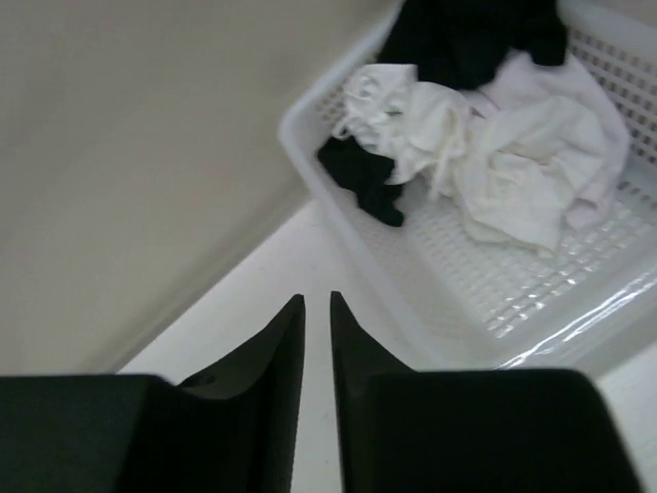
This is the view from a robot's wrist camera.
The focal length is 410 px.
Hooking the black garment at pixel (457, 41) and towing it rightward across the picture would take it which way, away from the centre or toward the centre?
away from the centre
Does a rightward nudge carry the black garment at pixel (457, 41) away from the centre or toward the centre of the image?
away from the centre
